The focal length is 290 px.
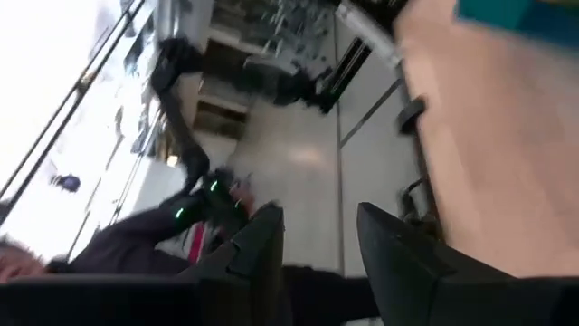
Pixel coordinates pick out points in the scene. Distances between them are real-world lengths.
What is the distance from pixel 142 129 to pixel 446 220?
161.86 inches

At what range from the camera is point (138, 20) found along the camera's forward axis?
11.784ft

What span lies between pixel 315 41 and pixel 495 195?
3.878 meters

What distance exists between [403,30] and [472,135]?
0.280m

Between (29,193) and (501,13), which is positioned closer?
(501,13)

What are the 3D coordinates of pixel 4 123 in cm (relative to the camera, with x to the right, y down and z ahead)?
(-234.6, -33.9, 238.2)

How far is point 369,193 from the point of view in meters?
1.760

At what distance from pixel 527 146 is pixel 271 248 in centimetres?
28.9

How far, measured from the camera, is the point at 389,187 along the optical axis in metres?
1.590

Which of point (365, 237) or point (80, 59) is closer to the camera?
point (365, 237)

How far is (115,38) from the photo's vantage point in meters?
3.360

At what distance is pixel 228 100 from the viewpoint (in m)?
4.392

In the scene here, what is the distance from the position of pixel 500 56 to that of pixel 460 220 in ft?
0.591

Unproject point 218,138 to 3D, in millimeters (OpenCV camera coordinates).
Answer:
(-1134, -422, 4600)

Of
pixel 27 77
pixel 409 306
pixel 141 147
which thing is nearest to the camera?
pixel 409 306

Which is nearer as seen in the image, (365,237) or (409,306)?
(409,306)

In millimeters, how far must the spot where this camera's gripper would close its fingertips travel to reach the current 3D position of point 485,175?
264

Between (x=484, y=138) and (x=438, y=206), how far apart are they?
9.1 centimetres

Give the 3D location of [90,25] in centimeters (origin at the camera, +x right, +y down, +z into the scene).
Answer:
(-211.7, -147.3, 307.5)

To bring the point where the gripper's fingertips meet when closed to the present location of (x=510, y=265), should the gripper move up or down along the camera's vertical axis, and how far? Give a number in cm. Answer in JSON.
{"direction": "down", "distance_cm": 6.9}

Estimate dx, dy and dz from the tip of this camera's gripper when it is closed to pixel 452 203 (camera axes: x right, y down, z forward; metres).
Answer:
(0.171, 0.024, 0.218)

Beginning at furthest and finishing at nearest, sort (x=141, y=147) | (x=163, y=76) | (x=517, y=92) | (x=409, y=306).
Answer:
(x=141, y=147) > (x=163, y=76) > (x=517, y=92) > (x=409, y=306)

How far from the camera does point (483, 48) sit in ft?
1.097

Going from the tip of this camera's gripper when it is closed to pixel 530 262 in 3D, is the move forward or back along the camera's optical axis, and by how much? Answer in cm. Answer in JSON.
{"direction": "forward", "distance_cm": 13.0}

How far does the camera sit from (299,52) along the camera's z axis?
383.6 centimetres

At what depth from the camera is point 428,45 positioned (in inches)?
17.11

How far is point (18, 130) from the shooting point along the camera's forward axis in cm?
249.8
